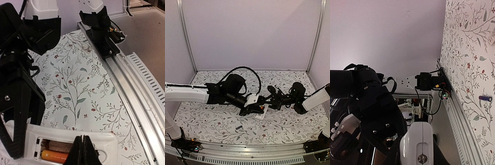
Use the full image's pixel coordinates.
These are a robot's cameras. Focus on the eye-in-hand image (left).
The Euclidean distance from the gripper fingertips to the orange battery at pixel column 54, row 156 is 3.1cm.
